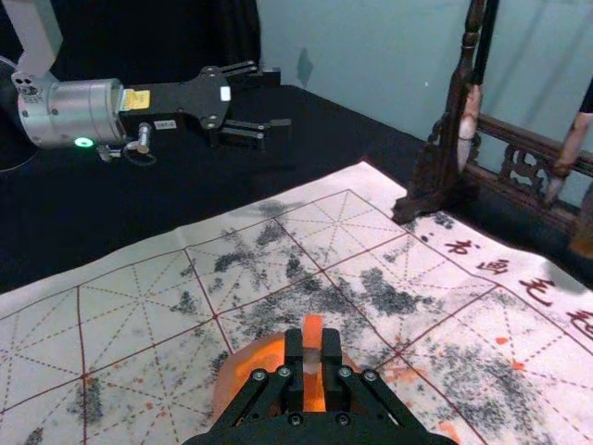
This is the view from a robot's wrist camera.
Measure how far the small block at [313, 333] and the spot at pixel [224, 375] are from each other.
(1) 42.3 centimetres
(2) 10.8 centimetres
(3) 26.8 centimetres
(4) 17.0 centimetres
(2) 10.8 centimetres
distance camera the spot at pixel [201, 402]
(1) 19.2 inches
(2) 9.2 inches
(2) 9.2 inches
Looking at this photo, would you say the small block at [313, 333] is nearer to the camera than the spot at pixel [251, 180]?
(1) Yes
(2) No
(1) Yes
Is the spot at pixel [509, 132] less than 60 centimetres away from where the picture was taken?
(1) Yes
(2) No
(1) Yes
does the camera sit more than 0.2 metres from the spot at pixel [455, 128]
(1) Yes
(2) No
(1) Yes
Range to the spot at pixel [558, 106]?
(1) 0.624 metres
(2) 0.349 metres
(2) 0.349 metres
